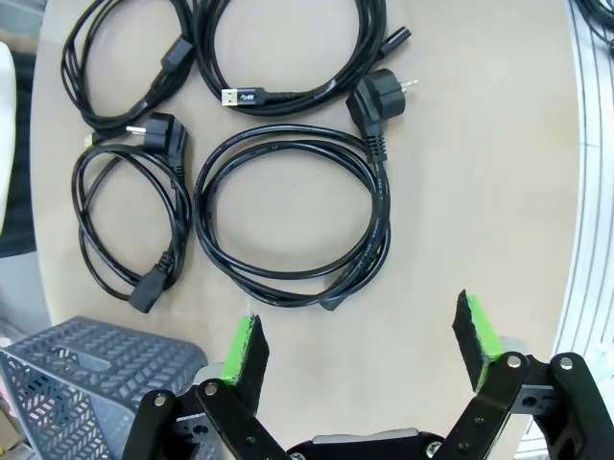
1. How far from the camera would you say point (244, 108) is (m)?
around 0.261 m
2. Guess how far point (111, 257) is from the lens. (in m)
around 0.328 m
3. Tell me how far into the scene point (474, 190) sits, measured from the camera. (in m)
around 0.256 m
